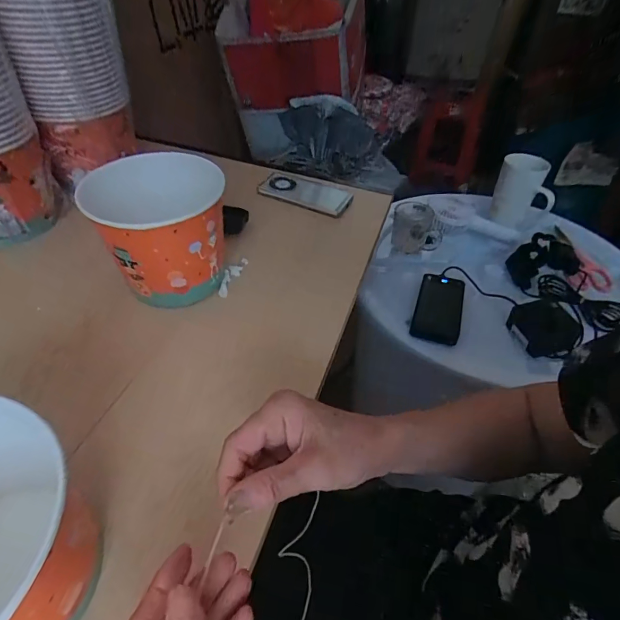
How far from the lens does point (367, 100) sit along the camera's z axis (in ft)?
5.159

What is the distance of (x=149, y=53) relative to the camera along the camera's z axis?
43.14 inches

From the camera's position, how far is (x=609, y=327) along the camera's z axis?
2.136 feet

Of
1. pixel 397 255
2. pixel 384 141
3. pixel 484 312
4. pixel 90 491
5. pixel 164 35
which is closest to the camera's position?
pixel 90 491

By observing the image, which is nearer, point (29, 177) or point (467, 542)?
point (467, 542)

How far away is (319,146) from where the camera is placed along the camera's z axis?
1269mm

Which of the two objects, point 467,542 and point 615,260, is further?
point 615,260

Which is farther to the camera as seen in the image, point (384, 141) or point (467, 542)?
point (384, 141)

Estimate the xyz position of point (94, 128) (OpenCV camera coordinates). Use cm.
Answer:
(-31.7, -26.8, 57.1)

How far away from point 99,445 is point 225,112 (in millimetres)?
1193

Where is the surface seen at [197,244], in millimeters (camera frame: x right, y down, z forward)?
(-128, -75, 441)

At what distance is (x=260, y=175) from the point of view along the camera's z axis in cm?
71.3

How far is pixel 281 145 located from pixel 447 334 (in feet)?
2.948

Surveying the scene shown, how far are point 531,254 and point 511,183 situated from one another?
0.171 meters

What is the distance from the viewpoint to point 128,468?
0.371 metres

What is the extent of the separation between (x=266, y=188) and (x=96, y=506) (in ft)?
1.779

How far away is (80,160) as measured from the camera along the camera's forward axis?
61.7 centimetres

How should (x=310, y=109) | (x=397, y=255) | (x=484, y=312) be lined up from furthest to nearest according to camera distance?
(x=310, y=109)
(x=397, y=255)
(x=484, y=312)

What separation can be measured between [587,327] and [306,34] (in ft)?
3.115

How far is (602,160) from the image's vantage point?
1.624 meters

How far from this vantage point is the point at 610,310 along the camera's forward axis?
0.658 m

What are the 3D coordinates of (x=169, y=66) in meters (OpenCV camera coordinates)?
(-0.404, -0.699, 1.111)

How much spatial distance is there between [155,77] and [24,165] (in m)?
0.853
